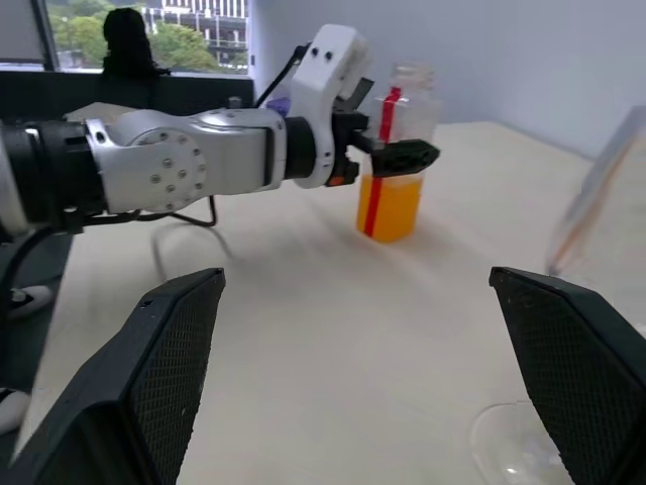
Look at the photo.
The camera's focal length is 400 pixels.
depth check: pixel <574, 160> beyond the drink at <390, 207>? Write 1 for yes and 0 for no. 1
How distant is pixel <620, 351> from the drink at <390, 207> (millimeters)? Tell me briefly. I get 325 millimetres.
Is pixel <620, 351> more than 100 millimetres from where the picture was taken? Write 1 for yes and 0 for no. 0
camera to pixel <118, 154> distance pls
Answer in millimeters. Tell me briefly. 238 millimetres.
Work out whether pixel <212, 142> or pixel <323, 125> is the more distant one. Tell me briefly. Pixel <323, 125> is the more distant one.
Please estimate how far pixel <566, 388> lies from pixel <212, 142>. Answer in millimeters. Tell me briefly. ~250 millimetres
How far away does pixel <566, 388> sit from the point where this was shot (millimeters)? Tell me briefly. The camera is 73 millimetres from pixel <566, 388>.
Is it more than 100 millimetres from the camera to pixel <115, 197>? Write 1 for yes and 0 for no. 1
